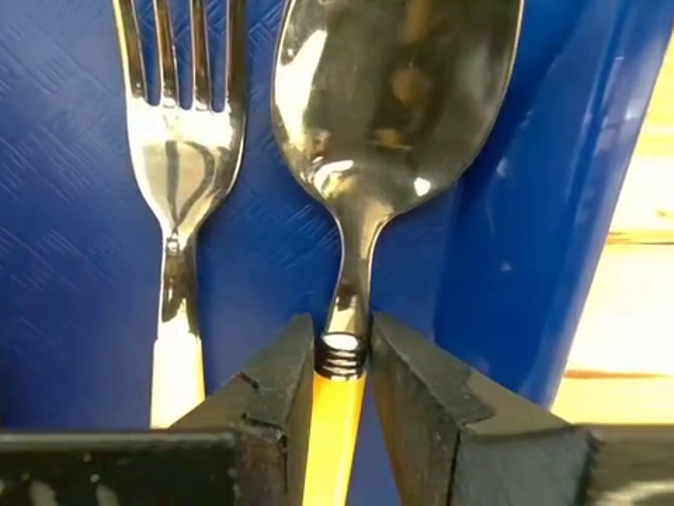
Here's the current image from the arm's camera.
the fork near [186, 139] from gripper fingertips (cm)	5.6
in-plane offset from the tool axis to the spoon near [395, 65] (cm)	0.7 right and 5.9 up
the spoon near [395, 65] observed depth (cm)	8.5
